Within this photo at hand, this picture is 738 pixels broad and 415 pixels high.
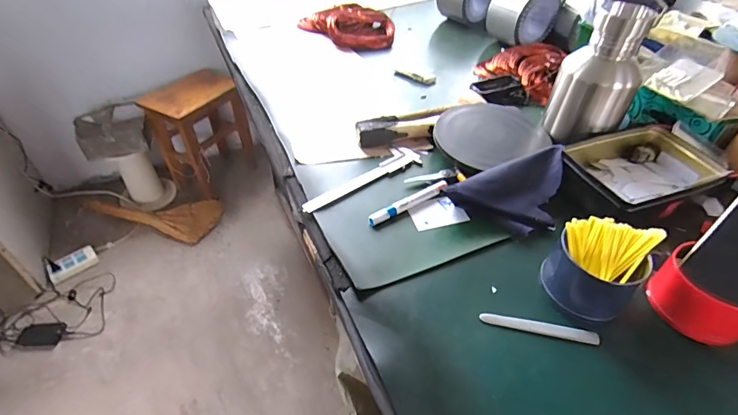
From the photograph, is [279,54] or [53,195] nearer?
[279,54]

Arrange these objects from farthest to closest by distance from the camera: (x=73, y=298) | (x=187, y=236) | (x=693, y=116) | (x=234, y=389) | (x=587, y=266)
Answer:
(x=187, y=236), (x=73, y=298), (x=234, y=389), (x=693, y=116), (x=587, y=266)

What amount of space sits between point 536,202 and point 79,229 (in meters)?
1.664

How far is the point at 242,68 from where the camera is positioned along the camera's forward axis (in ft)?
3.098

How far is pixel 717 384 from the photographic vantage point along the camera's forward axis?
417 millimetres

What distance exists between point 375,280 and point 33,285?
1411mm

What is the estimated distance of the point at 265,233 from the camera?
1.597 meters

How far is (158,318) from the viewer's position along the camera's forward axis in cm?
128.6

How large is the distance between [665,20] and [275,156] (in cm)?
117.7

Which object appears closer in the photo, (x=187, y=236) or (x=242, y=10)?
(x=242, y=10)

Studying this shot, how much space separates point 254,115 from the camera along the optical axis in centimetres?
83.5

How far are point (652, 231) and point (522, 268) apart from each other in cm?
15.2

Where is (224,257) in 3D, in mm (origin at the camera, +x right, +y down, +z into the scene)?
(-537, 187, 1508)

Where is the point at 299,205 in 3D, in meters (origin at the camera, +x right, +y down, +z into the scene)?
(-0.105, -0.003, 0.611)

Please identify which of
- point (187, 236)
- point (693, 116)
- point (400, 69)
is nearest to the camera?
point (693, 116)

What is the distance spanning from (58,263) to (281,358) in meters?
0.878

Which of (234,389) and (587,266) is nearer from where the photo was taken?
(587,266)

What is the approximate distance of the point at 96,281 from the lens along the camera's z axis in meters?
1.381

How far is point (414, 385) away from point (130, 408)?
1.054 meters

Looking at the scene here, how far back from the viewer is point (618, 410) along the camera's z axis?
1.303ft

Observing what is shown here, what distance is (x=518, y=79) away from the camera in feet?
3.005

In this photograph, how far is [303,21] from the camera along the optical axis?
47.22 inches

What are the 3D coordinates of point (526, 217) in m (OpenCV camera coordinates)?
(0.225, 0.014, 0.580)
